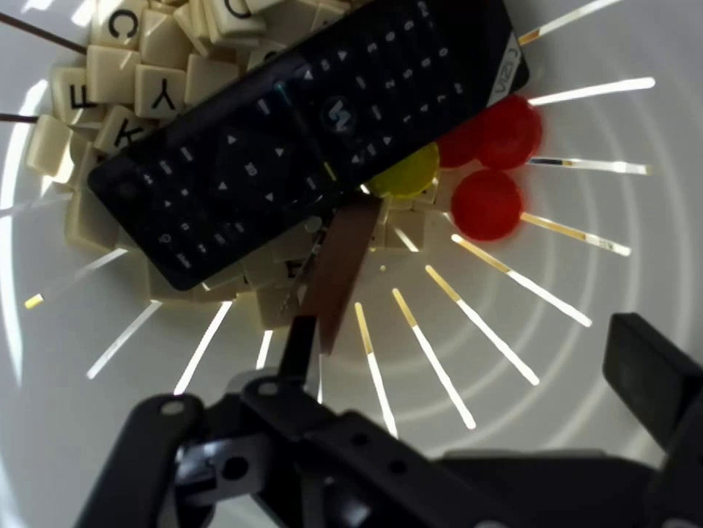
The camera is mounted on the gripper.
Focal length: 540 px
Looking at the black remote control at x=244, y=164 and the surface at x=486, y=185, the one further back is the surface at x=486, y=185.
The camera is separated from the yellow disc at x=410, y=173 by 22.4 centimetres.
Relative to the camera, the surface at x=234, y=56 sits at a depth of 20.8 centimetres.
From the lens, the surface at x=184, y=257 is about 20.1 centimetres away.
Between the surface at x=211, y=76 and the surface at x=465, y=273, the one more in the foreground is the surface at x=211, y=76.
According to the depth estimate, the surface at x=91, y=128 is 19.8 centimetres from the camera.
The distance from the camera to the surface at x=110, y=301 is 21.5 centimetres.
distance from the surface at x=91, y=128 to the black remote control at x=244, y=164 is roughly 5.7 centimetres
